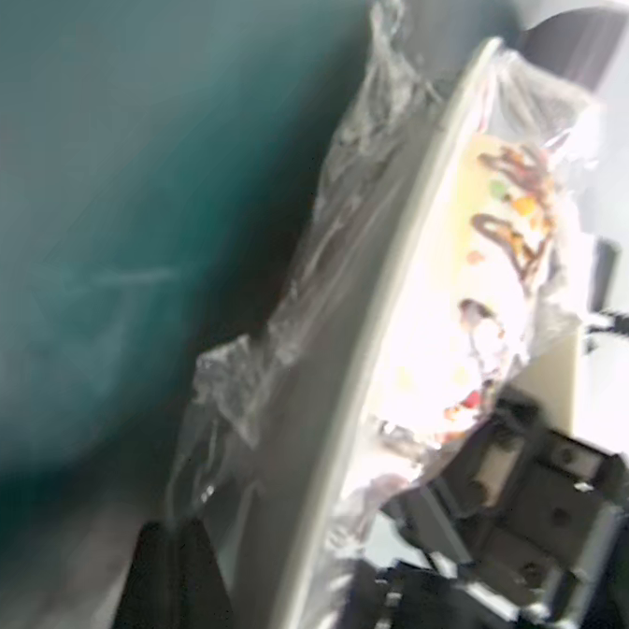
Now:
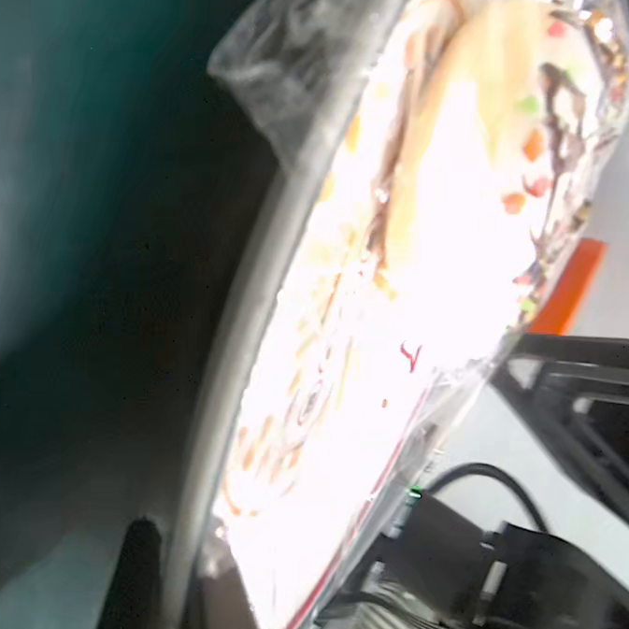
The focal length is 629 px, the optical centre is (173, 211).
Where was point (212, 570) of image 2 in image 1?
moved
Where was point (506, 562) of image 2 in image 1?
[400, 604]
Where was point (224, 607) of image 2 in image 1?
moved
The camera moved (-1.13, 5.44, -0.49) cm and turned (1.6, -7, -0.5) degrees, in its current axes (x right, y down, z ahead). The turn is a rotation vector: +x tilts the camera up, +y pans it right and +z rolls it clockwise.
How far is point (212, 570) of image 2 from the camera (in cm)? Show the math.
Match in image 1: it moved, so can't triangulate
Depth by eye ≈ 8.2 cm
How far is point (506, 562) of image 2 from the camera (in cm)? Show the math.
Match in image 1: (400, 604)
Lens distortion: small, but non-square pixels can throw off triangulation
Depth by eye ≈ 42.0 cm
